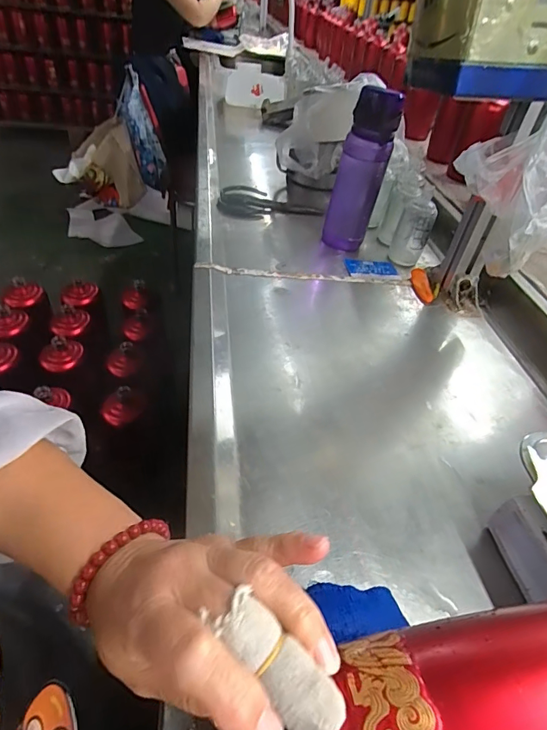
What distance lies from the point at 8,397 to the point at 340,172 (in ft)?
1.904

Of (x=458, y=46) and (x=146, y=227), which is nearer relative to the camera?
(x=458, y=46)

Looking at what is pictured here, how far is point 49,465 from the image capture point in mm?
277

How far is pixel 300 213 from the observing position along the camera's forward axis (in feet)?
2.679

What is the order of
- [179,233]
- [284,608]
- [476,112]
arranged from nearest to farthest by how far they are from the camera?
[284,608] → [476,112] → [179,233]

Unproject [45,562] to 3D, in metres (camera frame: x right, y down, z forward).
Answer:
(-0.130, 0.112, 0.247)

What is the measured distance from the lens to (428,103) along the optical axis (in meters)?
1.144

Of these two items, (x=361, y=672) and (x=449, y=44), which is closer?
(x=361, y=672)

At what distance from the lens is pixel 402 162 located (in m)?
0.804

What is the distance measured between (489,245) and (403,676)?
58.3 cm

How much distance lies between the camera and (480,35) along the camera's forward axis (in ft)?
1.349

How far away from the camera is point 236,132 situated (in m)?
1.268

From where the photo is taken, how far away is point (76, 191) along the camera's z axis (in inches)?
83.83

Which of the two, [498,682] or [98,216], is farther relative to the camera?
[98,216]

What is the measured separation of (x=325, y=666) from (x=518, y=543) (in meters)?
0.245

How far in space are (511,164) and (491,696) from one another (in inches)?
19.13

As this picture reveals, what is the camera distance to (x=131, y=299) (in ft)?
2.972

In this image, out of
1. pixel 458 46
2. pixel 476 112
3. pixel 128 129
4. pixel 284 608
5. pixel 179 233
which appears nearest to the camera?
pixel 284 608

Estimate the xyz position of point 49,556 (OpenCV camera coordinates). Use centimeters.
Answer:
(-12.7, 10.9, 24.6)

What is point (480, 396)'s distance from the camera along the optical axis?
0.508m

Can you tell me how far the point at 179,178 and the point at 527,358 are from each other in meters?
1.198

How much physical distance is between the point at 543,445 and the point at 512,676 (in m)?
0.233

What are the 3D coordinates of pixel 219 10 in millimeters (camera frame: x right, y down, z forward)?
(-263, -1726, 2112)
